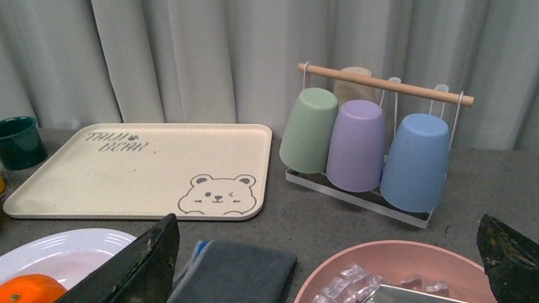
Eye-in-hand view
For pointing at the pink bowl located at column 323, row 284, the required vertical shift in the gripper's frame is down.
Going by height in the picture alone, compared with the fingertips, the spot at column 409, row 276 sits lower.
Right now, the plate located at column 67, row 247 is 44.5 centimeters from the gripper tips.
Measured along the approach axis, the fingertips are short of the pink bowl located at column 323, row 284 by 13.9 centimeters.
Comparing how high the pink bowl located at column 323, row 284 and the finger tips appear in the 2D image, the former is lower.
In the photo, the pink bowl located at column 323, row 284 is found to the right of the gripper.
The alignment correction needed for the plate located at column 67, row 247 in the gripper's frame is 27.7 centimeters left and 25.7 centimeters down.
